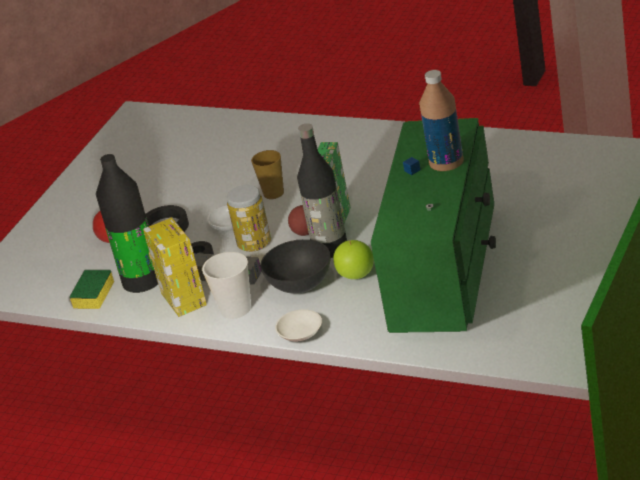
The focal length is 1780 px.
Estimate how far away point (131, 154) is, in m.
4.211
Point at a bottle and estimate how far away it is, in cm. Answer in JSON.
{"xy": [125, 226], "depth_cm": 364.4}
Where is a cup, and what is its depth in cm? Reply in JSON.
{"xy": [229, 283], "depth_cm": 354.4}
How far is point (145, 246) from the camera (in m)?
3.691
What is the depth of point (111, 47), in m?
6.588
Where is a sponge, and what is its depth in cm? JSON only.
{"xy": [91, 289], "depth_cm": 372.1}
